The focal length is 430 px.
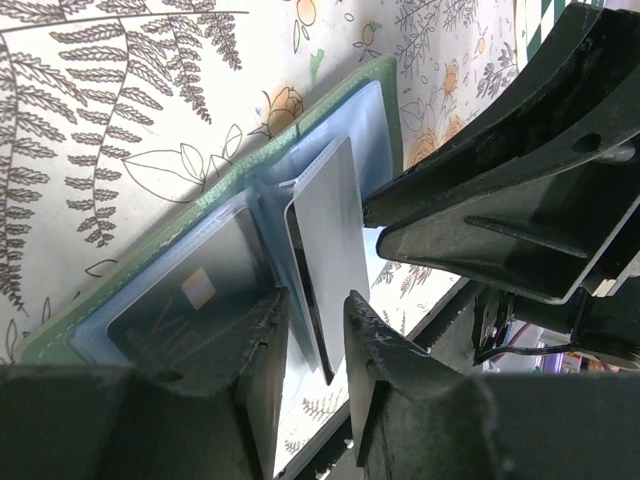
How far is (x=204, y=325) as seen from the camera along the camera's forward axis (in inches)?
5.32

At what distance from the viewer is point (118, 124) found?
0.10 m

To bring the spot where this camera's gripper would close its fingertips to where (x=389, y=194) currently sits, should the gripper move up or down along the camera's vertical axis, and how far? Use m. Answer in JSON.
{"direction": "up", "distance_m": 0.040}

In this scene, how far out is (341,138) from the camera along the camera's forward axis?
0.16 m

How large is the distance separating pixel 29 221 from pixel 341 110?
0.10 meters

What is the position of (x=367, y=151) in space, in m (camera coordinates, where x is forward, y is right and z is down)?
(0.176, 0.019, -0.036)

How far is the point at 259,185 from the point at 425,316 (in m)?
0.20

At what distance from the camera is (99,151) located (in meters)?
0.10

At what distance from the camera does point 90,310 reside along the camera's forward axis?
0.349ft

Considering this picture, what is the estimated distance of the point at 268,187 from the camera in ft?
0.46

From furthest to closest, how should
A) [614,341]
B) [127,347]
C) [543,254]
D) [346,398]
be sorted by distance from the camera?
[614,341] > [346,398] > [543,254] > [127,347]

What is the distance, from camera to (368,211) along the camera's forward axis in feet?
0.61

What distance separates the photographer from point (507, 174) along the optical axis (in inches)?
5.93

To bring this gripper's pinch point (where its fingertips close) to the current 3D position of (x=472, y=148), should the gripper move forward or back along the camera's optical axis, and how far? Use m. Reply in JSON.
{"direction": "forward", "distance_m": 0.028}

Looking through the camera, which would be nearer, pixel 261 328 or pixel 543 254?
pixel 261 328

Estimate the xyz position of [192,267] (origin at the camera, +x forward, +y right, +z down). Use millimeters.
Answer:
(126, -37, 8)

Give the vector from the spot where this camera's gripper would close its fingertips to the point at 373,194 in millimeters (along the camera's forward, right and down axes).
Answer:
(36, 25, -40)

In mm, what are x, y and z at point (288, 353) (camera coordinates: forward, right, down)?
(175, -13, 46)

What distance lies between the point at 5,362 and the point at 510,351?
1.238ft

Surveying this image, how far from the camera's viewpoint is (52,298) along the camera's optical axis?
0.10m

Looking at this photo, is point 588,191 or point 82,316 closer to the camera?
point 82,316

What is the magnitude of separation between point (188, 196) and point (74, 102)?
38 mm

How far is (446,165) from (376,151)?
30mm

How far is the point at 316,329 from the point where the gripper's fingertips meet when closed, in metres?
0.02

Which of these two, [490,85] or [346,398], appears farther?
[490,85]

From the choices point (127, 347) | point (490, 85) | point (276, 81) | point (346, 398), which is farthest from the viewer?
point (490, 85)

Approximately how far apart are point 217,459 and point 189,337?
80 mm
